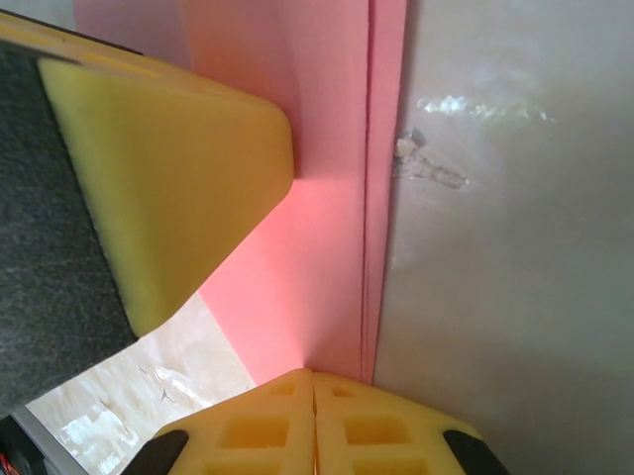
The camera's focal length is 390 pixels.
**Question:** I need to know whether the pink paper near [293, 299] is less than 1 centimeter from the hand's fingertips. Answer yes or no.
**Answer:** no

